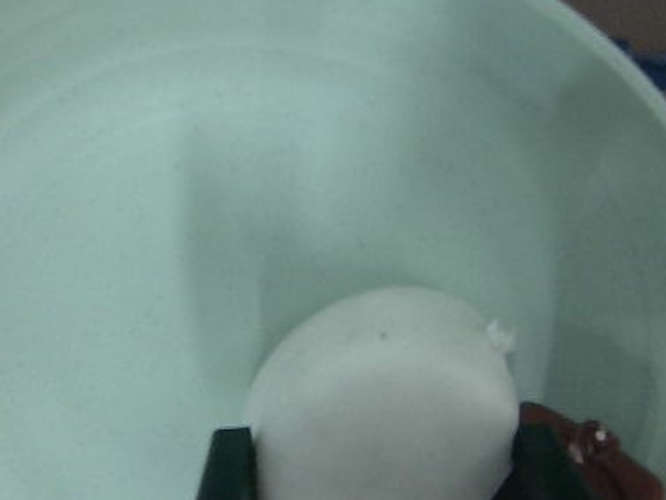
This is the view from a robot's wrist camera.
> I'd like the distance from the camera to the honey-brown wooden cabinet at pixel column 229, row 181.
I can't see the honey-brown wooden cabinet here.
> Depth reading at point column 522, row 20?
It's roughly 137 millimeters from the lens.
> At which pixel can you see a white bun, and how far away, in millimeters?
column 382, row 446, 151 millimeters
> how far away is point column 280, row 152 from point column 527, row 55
51 millimeters
